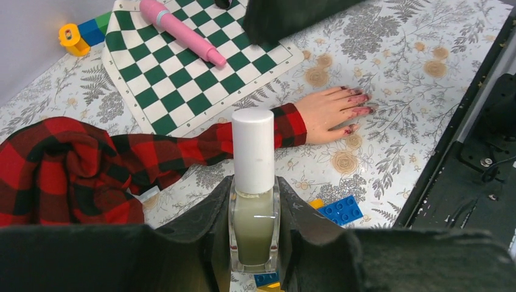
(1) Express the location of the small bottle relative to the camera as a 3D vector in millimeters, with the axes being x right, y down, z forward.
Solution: (-1, 15, 97)
